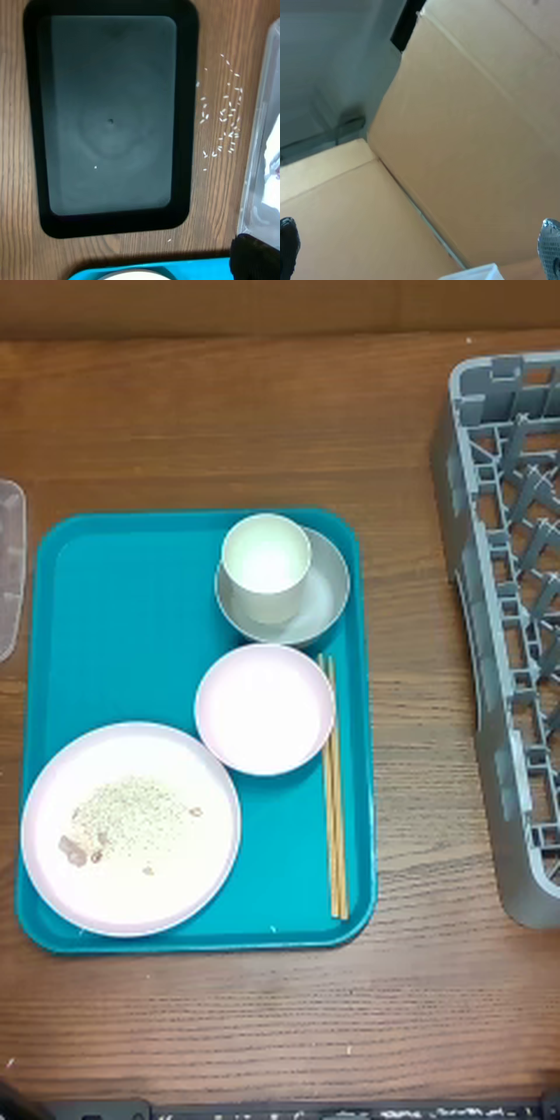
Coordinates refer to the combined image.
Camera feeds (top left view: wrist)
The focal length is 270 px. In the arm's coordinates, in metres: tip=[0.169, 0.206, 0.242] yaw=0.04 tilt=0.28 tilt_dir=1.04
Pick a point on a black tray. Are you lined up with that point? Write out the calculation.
Black tray: pixel (111, 116)
Where the gripper would land: (73, 132)
Offset right in the picture ≈ 0.048 m
Offset up in the picture ≈ 0.020 m
Picture right, in the arm's axes = (cos(yaw), sin(yaw)) = (cos(0.04), sin(0.04)) = (0.999, 0.040)
Picture up, in the arm's axes = (-sin(yaw), cos(yaw)) = (-0.040, 0.999)
Move = offset right × picture right + offset up × picture up = 0.048 × (0.999, 0.040) + 0.020 × (-0.040, 0.999) = (0.047, 0.022) m
New position = tip + move = (0.169, 0.206) + (0.047, 0.022) = (0.216, 0.228) m
Length of the move = √(0.047² + 0.022²) = 0.052 m
Lined up (within 0.02 m)? 0.052 ≥ 0.02, so no
